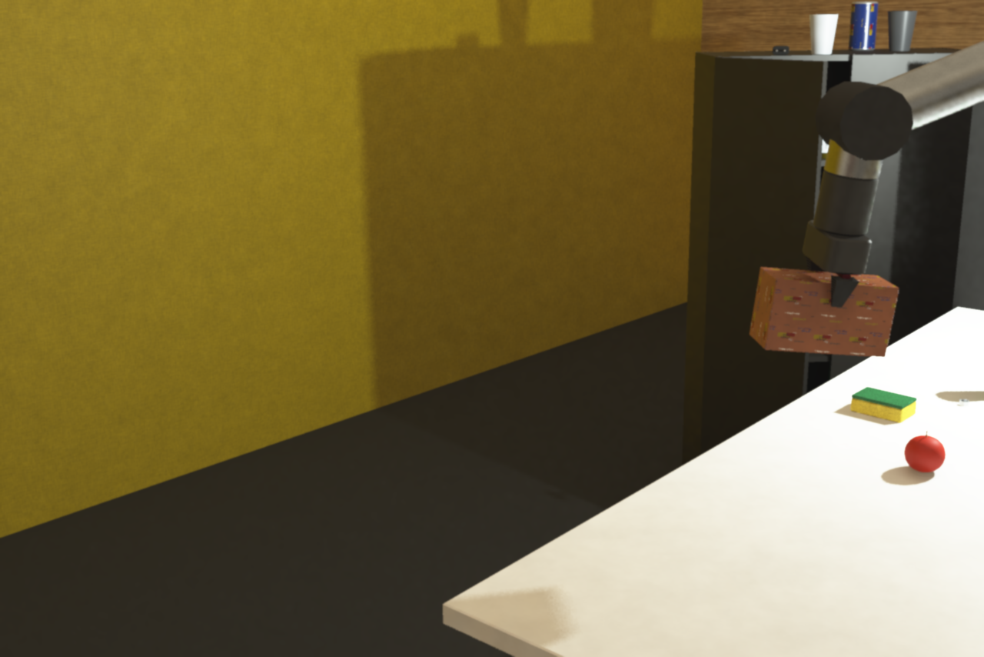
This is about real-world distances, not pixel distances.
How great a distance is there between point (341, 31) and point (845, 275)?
2624 mm

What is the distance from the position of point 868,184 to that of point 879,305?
172 millimetres

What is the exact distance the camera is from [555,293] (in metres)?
4.81

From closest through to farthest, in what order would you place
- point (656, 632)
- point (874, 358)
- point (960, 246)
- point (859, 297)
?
point (656, 632) → point (859, 297) → point (874, 358) → point (960, 246)

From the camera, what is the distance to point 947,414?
6.506 ft

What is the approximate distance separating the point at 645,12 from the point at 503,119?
984 mm

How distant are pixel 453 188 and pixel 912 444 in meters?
2.74

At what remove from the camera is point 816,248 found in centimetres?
152.1

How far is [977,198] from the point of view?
2.57 metres

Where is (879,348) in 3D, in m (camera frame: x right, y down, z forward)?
(0.532, 0.028, 1.549)

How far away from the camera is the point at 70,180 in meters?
3.17

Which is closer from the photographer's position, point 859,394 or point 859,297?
point 859,297

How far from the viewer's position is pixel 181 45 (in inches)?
131.49

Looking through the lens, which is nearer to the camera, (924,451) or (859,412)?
(924,451)

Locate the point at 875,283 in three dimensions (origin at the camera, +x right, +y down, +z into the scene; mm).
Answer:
(524, -61, 1540)

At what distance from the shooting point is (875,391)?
201.2cm

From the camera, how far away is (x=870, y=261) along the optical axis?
9.463 feet
